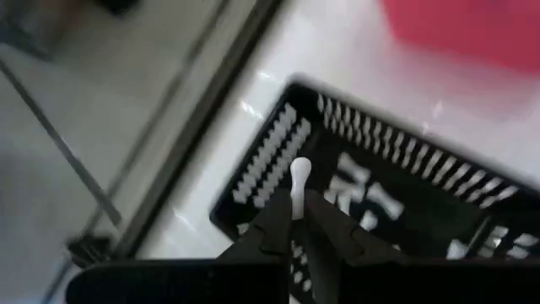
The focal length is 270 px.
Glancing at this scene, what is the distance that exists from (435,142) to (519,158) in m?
0.07

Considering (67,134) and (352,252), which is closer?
(352,252)

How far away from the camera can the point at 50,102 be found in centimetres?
208.2

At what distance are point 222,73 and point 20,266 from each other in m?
2.37

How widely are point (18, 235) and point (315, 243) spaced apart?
8.501 feet

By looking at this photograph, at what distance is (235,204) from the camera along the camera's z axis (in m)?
0.19

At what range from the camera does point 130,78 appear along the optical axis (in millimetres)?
1706

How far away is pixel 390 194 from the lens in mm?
185

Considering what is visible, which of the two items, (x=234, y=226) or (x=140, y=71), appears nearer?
(x=234, y=226)

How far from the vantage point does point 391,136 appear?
15.7cm

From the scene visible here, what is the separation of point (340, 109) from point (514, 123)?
0.356 feet

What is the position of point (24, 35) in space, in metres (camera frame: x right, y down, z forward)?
(-2.268, -1.086, 2.483)

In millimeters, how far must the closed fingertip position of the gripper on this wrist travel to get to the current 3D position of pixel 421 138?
78

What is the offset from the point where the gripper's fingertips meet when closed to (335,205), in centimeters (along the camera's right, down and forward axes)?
(3.5, 1.8, 8.8)

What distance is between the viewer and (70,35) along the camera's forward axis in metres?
2.15

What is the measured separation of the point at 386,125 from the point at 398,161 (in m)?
0.04

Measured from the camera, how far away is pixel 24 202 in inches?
76.24

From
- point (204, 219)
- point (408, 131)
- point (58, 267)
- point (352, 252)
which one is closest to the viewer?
point (352, 252)

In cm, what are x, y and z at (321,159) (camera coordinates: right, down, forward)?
(3.8, 0.4, 21.1)

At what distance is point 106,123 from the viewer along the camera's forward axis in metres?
1.72

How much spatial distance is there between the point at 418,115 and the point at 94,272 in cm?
20.6

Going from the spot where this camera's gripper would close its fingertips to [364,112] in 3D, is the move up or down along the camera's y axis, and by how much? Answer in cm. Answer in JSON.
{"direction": "up", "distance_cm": 4.3}

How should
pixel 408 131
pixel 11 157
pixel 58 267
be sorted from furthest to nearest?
pixel 11 157, pixel 58 267, pixel 408 131

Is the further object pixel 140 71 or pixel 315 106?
pixel 140 71

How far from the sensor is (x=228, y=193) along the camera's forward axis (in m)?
0.18

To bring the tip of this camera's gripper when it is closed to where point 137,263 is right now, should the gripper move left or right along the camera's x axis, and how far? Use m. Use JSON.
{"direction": "left", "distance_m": 0.027}

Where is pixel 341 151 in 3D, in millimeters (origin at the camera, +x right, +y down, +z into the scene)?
(52, -2, 206)
